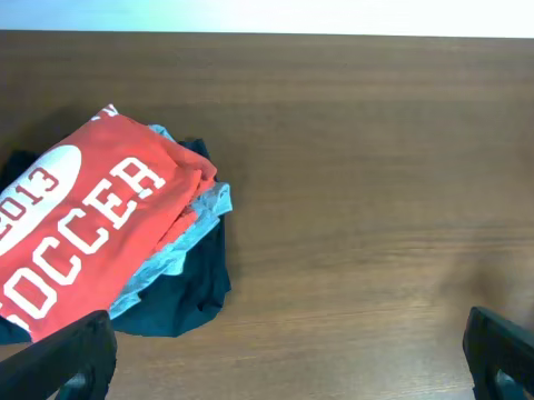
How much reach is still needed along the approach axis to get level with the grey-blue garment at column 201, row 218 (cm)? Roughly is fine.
around 31 centimeters

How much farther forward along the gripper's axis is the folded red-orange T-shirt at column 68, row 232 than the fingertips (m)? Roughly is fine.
around 0.24 meters

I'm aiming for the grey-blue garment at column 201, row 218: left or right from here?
left

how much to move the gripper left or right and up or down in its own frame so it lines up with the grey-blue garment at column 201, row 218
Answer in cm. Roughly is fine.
left by 11 centimeters, then down by 14 centimeters

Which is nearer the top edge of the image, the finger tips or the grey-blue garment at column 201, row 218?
the grey-blue garment at column 201, row 218

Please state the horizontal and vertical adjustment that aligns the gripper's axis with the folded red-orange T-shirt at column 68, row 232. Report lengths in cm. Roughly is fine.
left by 22 centimeters, then down by 11 centimeters

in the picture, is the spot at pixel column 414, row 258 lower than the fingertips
no

